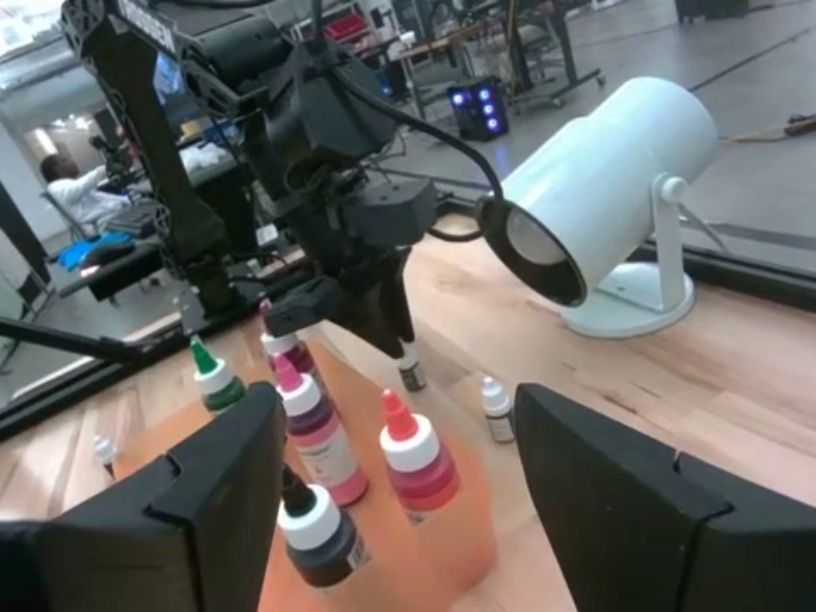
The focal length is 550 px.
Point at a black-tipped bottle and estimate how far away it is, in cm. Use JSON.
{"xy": [325, 549], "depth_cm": 25.2}
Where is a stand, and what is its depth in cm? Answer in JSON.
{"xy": [640, 300], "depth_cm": 44.1}
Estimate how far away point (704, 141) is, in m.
0.386
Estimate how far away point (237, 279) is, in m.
0.812
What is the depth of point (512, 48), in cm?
409.2
